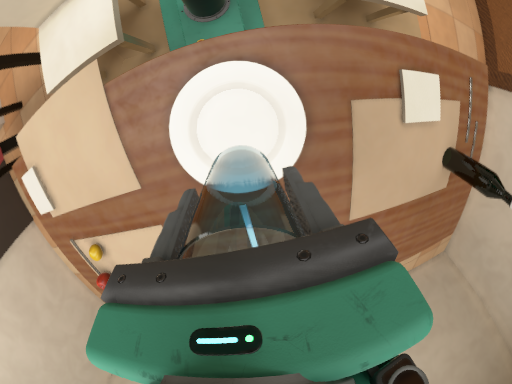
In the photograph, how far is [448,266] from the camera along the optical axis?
1.907m

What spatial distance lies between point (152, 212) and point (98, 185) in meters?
0.166

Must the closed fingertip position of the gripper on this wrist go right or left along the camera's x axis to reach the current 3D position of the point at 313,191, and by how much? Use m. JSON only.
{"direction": "right", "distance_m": 0.045}

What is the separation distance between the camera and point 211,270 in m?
0.060

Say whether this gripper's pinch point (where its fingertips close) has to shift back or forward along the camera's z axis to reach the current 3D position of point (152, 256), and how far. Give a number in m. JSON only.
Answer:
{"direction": "back", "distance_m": 0.064}

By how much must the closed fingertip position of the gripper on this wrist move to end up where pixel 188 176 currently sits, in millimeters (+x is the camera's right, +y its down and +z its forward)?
(-133, -31, 250)

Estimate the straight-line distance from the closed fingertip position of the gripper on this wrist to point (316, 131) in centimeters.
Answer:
28.6

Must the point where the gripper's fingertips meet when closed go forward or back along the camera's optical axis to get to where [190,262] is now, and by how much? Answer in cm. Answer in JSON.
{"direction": "back", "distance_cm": 8.8}

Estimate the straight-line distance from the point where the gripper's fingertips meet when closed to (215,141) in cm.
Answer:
24.2

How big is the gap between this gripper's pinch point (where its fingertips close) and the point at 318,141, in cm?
29.1

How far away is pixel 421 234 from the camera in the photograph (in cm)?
59.7

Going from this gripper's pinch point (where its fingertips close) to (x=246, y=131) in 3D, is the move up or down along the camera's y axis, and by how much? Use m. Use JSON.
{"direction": "up", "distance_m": 0.112}

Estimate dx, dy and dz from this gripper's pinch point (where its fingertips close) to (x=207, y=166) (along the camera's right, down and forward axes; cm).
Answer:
(-8.4, -4.8, 22.6)

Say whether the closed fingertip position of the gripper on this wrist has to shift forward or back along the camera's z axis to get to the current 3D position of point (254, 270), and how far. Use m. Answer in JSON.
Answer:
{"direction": "back", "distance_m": 0.095}

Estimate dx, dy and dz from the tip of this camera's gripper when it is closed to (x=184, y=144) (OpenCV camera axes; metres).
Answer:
(-0.124, -0.088, 0.197)

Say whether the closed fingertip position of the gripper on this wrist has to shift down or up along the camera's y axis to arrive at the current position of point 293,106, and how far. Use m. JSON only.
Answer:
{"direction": "up", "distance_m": 0.153}

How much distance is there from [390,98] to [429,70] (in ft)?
0.601

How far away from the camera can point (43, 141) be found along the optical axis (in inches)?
11.66

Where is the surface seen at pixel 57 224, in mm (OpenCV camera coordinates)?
(-716, 117, 438)

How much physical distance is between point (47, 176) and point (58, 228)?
22.8 cm
